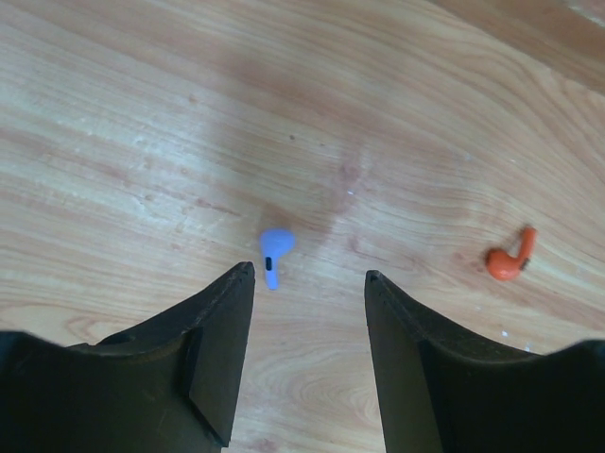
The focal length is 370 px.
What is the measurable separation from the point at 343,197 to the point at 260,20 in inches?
3.30

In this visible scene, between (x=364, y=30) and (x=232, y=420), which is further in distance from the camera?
(x=364, y=30)

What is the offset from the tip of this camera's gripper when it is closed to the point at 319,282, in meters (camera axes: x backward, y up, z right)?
(-0.043, -0.009, 0.007)

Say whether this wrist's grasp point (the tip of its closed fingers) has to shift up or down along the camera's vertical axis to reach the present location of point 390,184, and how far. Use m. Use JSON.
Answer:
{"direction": "up", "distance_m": 0.040}

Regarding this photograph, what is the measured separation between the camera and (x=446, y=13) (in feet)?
0.51

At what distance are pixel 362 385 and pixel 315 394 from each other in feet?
0.09

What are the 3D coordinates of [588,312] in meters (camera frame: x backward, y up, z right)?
(-0.224, -0.051, 0.172)

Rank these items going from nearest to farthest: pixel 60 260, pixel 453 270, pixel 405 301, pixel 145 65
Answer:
pixel 405 301
pixel 145 65
pixel 60 260
pixel 453 270

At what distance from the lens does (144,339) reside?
0.07m

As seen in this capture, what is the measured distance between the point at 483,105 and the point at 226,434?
17.2cm

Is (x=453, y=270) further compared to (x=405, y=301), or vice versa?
(x=453, y=270)

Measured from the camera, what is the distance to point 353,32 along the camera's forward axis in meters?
0.15

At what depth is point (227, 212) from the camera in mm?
173

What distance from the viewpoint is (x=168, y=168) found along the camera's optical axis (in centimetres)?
16.3

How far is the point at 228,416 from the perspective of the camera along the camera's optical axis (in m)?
0.11

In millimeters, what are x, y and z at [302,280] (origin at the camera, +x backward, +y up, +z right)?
(-190, -26, -3)

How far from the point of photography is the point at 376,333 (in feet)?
0.39

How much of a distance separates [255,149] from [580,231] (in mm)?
183

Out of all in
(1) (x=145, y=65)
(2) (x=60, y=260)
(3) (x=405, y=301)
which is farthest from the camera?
(2) (x=60, y=260)

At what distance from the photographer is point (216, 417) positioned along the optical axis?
0.319 ft

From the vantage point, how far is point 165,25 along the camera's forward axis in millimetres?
144

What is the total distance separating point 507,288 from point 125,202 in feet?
0.68

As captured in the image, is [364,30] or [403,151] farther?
[403,151]

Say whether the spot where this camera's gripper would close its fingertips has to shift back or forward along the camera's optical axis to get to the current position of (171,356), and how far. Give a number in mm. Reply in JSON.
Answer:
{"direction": "back", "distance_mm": 84}

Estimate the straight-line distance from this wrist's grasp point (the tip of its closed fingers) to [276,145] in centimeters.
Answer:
6.0

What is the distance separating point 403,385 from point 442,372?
0.03 meters

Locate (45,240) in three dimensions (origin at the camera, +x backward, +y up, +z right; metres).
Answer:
(-0.166, -0.005, -0.119)
